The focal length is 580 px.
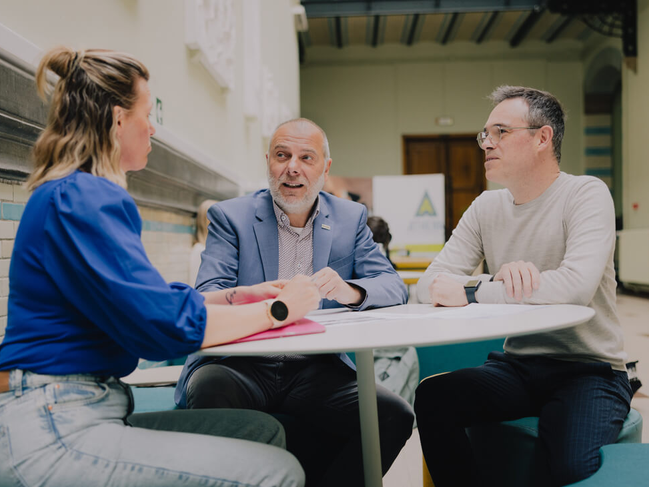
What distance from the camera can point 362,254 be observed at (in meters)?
2.02

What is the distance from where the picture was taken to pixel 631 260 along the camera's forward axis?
10.3 m

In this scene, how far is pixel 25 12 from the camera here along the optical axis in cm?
193

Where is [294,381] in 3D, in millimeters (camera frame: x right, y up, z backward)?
(-91, -417, -1760)

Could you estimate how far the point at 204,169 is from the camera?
4.14 meters

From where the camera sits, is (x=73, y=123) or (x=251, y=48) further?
(x=251, y=48)

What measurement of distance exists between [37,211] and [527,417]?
1.40 m

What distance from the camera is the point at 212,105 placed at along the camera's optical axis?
4906mm

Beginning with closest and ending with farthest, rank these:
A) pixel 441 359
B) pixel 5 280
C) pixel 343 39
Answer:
pixel 5 280 < pixel 441 359 < pixel 343 39

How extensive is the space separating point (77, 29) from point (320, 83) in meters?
11.9

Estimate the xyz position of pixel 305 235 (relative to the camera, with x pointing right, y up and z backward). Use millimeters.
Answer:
(-66, 26, -1977)

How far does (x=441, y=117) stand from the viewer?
542 inches

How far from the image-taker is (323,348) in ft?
3.24

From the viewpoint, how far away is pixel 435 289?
1697 mm

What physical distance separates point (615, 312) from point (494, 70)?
42.8 feet

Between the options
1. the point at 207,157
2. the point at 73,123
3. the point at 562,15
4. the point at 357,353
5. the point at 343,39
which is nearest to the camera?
the point at 73,123

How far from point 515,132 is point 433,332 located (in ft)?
3.34

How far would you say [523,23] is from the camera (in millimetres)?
12358

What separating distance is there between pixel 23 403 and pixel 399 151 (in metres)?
13.2

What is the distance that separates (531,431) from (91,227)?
4.13ft

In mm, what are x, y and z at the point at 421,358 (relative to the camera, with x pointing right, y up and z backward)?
(533, -631, -3222)

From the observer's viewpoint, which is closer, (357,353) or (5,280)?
(357,353)

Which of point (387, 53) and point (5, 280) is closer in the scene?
point (5, 280)
